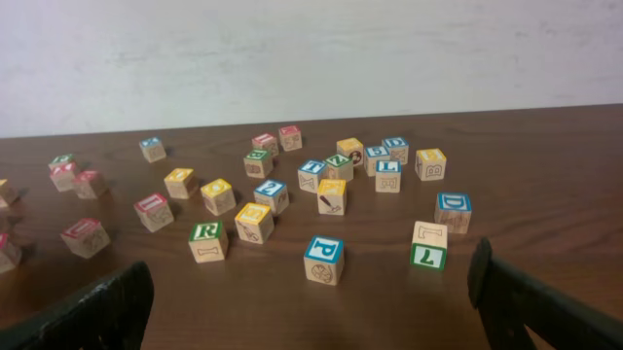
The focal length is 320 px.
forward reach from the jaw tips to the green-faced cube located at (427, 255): 0.161 m
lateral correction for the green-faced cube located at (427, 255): right
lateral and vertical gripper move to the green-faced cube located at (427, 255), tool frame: 0.108 m to the right and 0.117 m down
